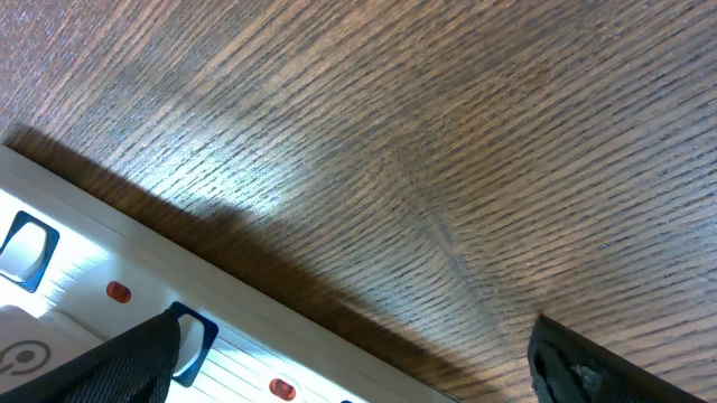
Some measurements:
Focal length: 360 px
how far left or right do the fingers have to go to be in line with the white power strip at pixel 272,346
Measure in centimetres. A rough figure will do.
left by 2

